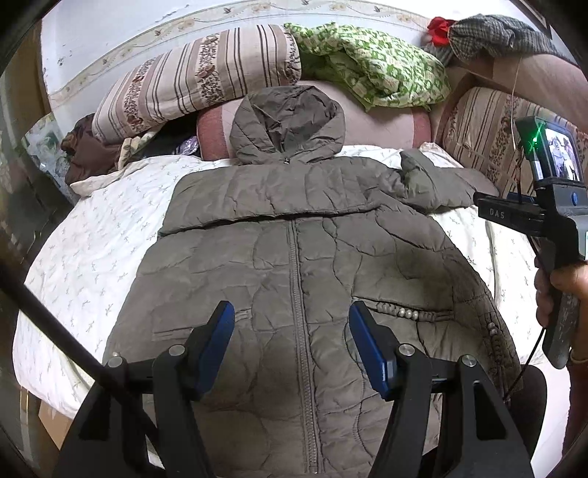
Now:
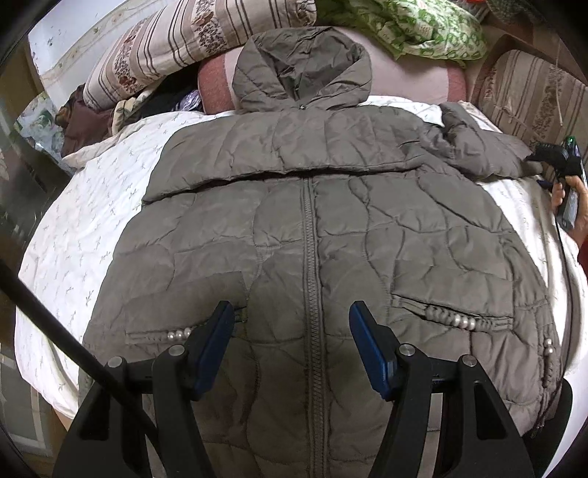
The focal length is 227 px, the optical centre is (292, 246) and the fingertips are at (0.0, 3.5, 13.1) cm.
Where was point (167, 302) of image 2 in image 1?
[190, 307]
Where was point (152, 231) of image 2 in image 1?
[172, 257]
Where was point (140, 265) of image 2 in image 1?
[163, 282]
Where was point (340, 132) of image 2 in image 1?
[317, 183]
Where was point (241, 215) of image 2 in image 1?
[244, 247]
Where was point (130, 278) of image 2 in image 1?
[154, 291]
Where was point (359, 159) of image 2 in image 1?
[331, 204]
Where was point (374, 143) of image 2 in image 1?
[343, 191]
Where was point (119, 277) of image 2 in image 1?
[145, 291]
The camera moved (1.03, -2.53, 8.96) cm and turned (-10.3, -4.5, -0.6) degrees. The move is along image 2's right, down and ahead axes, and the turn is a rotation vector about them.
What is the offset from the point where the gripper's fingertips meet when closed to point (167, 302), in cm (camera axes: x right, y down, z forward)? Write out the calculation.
In image 1: (190, 307)
Lens distortion: too large to triangulate
Estimated depth ≈ 18.5 cm
Right of the camera ≈ -11.8 cm
Down from the camera ≈ 5.3 cm
Offset = (right, down, depth) − fingertips = (-11.8, 5.3, 18.5) − (0.0, 3.5, 13.1) = (-11.8, 1.8, 5.4) cm
Between the fingers? no
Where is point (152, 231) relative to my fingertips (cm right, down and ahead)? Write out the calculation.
In image 1: (172, 257)
Lens distortion: too large to triangulate
Estimated depth ≈ 24.1 cm
Right of the camera ≈ -17.3 cm
Down from the camera ≈ -1.9 cm
Offset = (right, down, depth) − fingertips = (-17.3, -1.9, 24.1) − (0.0, 3.5, 13.1) = (-17.3, -5.4, 11.0) cm
Between the fingers? no
